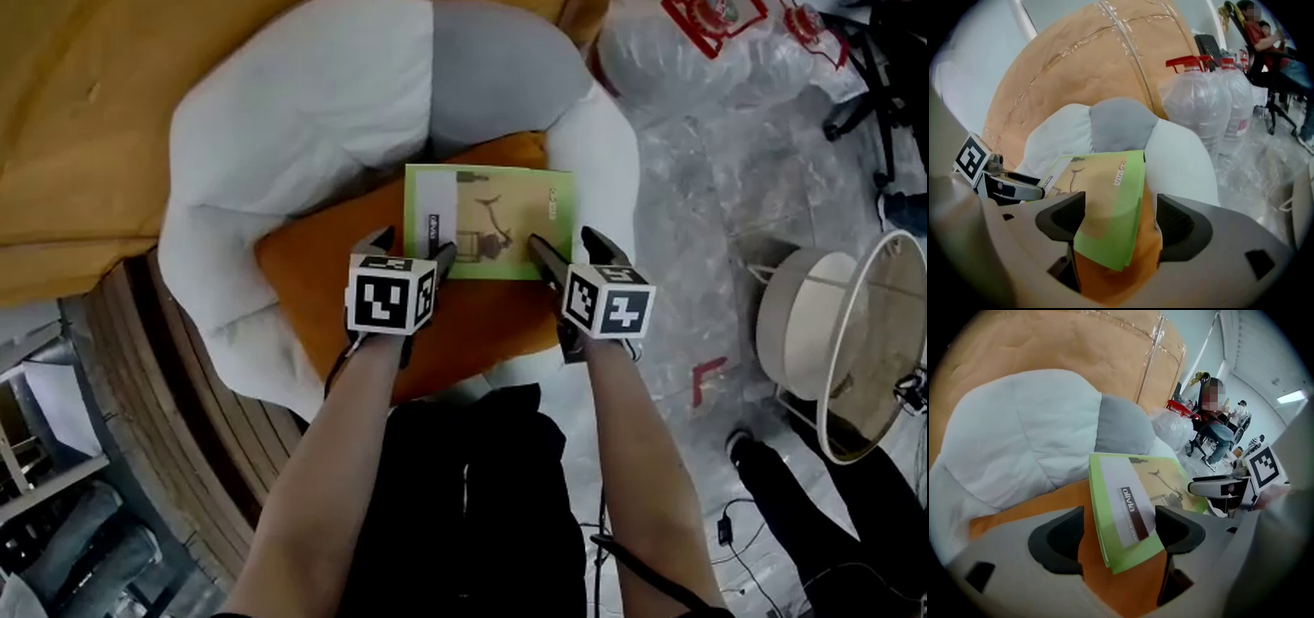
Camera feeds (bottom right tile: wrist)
[request] So how far away from us is the spot at pixel [1157, 474] in this picture? No need to be exact.
[reply] about 0.16 meters
[request] Which is closer to where the photo was taken from, the book @ [1133, 502] or the spot at pixel [1155, 491]?
[reply] the book @ [1133, 502]
[request] Of the spot at pixel [1140, 489] and the spot at pixel [1123, 396], which is a longer way from the camera?
[reply] the spot at pixel [1123, 396]
[request] Measure the straight-line distance from the book @ [1133, 502] to the spot at pixel [1181, 404]. No need to be exact.
[reply] about 0.47 meters
[request] How much distance lies between the spot at pixel [1157, 474] and the spot at pixel [1115, 442], point to point? No need to be exact.
[reply] about 0.16 meters
